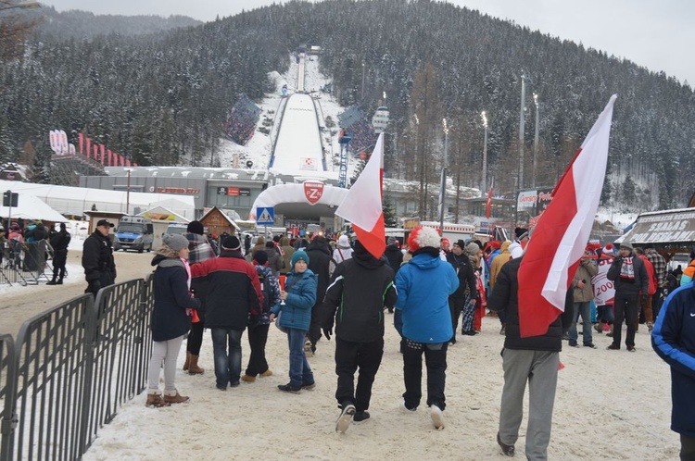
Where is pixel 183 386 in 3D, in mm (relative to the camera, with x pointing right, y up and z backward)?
(-1961, -1872, -7797)

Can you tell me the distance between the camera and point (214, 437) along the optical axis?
227 inches

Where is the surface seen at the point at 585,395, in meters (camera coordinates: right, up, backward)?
(2.92, -2.03, -7.99)

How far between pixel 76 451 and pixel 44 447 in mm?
565

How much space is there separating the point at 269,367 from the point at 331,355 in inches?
57.4

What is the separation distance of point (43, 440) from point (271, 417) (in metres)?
2.74

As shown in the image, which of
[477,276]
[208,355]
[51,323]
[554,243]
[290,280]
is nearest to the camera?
[51,323]

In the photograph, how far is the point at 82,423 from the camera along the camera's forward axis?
497 centimetres

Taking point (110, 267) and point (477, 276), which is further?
point (477, 276)

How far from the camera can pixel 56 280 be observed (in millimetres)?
20734

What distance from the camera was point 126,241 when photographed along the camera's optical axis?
40.2 metres

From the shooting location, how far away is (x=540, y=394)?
200 inches

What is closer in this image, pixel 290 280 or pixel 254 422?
pixel 254 422

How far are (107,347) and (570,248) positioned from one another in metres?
3.92

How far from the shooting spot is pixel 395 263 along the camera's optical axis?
14.9 m

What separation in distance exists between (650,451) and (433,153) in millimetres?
52467

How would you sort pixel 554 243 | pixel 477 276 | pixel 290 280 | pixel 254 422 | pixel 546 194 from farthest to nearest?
pixel 546 194 → pixel 477 276 → pixel 290 280 → pixel 254 422 → pixel 554 243

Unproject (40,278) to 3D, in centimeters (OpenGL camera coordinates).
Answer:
(-1036, -161, -2194)

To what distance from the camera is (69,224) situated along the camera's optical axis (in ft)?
168

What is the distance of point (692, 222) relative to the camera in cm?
1842

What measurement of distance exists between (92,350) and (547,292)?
11.5 feet

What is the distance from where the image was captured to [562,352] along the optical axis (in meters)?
11.1

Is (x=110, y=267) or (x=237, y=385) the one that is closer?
(x=237, y=385)
